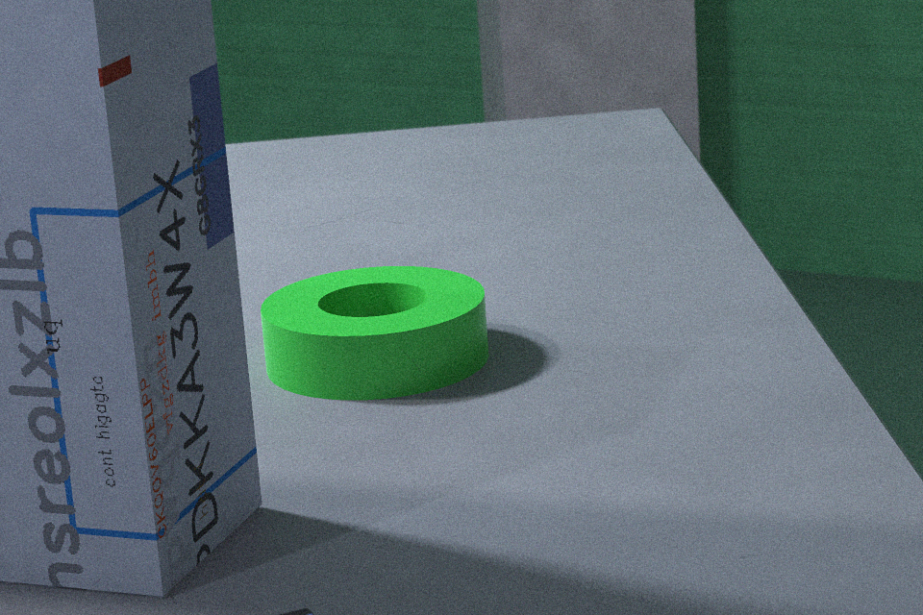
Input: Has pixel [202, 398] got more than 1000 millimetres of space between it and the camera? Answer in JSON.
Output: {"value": false}
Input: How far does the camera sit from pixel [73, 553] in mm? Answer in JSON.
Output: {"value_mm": 545}
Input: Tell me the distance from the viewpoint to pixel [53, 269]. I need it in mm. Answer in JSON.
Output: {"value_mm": 522}
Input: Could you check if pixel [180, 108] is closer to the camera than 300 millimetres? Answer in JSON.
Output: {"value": false}
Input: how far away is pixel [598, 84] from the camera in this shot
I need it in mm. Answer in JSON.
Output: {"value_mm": 3066}
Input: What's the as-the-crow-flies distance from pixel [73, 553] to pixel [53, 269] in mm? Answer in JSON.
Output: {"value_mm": 69}
